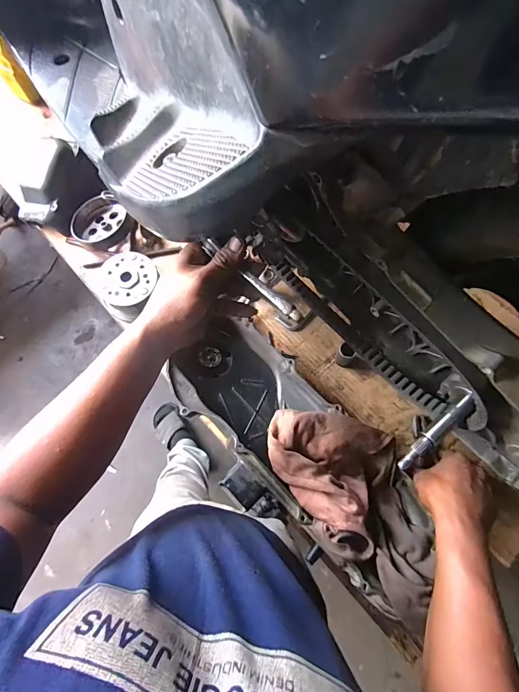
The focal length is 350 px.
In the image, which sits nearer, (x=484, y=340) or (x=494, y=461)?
(x=484, y=340)

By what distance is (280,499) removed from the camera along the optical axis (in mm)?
454

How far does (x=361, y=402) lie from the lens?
60.4cm

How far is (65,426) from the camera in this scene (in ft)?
1.067

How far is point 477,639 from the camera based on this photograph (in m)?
0.347

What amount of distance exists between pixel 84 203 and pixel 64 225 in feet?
0.192

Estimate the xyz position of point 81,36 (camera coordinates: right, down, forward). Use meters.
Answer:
(-0.289, -0.503, 0.549)

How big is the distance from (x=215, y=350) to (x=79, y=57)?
0.507m

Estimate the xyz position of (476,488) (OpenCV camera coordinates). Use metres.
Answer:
(0.268, 0.176, 0.446)

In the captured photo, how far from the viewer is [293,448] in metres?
0.482

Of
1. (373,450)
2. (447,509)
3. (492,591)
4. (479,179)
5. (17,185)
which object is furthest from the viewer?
(17,185)

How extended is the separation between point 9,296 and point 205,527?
1.443 m

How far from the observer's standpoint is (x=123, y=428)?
1.215 ft

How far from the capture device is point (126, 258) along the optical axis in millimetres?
622

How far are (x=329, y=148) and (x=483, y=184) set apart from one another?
0.109 meters

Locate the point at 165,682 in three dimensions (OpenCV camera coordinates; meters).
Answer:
(-0.050, 0.179, 0.193)

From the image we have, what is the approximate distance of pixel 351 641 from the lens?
3.736 ft

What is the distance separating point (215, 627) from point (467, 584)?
28.1 centimetres

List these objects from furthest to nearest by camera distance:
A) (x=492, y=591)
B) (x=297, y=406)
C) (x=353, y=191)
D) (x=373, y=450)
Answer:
(x=297, y=406)
(x=373, y=450)
(x=492, y=591)
(x=353, y=191)

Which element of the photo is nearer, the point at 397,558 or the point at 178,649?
the point at 178,649

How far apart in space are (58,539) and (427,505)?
1.172 meters

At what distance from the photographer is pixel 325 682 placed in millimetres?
227

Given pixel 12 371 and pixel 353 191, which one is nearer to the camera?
pixel 353 191
